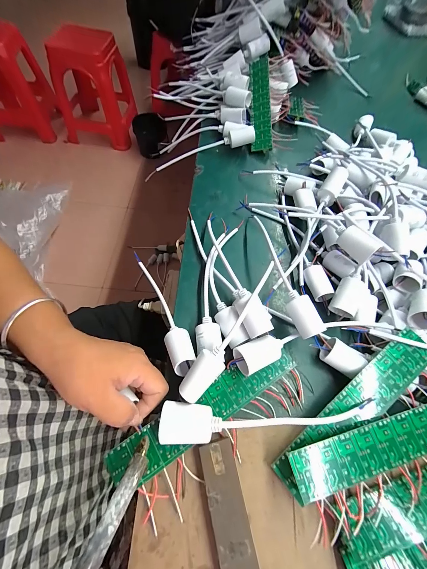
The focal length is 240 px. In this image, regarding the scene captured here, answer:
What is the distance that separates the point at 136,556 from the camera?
0.651ft

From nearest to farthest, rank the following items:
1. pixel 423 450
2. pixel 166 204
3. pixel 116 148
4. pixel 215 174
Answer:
pixel 423 450, pixel 215 174, pixel 166 204, pixel 116 148

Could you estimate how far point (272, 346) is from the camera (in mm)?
257

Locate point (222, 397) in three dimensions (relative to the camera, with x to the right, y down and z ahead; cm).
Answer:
(0.9, 11.6, 24.7)

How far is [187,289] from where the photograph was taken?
312 millimetres

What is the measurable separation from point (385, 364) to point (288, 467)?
0.469ft

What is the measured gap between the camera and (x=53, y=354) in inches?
7.95

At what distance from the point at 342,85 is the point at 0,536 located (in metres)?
0.91

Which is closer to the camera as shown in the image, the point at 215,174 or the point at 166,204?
the point at 215,174

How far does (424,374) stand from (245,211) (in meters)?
0.30

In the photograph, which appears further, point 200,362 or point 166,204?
point 166,204

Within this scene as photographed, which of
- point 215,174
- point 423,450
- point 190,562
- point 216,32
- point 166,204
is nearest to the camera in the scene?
point 190,562

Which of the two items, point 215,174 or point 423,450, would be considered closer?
point 423,450

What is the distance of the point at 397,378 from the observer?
9.74 inches

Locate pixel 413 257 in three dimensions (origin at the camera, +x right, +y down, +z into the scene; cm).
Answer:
(26.0, -3.5, 31.3)

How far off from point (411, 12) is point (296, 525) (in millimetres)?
1282

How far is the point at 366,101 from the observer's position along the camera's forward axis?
55.8 cm

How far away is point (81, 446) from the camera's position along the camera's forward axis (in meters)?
0.24

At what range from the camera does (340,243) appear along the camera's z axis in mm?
302

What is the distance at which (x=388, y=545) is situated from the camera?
198 millimetres

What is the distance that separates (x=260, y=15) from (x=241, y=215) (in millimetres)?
427

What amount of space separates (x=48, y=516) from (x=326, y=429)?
251 mm

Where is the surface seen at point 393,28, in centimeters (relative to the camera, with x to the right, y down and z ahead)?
(59.1, -84.0, 79.1)
